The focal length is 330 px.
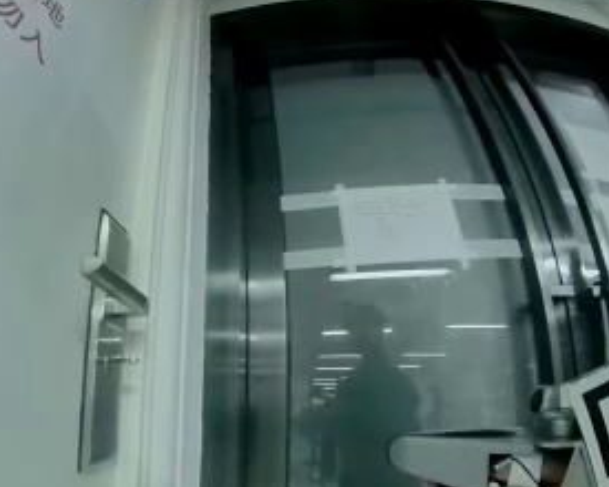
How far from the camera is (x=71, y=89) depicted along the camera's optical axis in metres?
0.34

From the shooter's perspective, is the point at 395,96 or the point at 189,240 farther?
the point at 395,96

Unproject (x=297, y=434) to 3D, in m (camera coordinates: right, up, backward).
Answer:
(0.006, -0.437, -0.702)

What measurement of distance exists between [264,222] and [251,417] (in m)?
0.52

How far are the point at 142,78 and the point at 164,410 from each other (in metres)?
0.58

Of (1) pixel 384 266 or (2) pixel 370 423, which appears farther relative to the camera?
(1) pixel 384 266

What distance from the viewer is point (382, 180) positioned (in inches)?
39.81

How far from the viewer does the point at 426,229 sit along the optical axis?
3.085ft

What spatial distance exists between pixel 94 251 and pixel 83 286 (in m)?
0.05

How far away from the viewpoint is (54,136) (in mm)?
304

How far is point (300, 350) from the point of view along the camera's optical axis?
793 mm

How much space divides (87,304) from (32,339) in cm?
10.0

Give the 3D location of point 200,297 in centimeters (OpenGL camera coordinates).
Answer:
(-21.8, -11.0, -68.7)

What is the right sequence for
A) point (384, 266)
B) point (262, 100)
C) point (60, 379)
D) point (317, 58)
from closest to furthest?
1. point (60, 379)
2. point (384, 266)
3. point (262, 100)
4. point (317, 58)

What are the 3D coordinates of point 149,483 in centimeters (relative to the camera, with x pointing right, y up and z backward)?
(-19.1, -31.2, -32.6)

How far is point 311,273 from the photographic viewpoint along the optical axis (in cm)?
88.4

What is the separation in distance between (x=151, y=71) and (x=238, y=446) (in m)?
0.78

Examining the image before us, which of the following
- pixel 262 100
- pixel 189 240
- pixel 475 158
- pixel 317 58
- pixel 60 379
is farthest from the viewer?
pixel 317 58

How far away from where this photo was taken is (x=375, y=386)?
0.76m

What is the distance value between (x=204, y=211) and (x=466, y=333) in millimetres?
692

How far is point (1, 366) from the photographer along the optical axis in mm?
181

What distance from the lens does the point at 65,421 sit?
0.788 ft
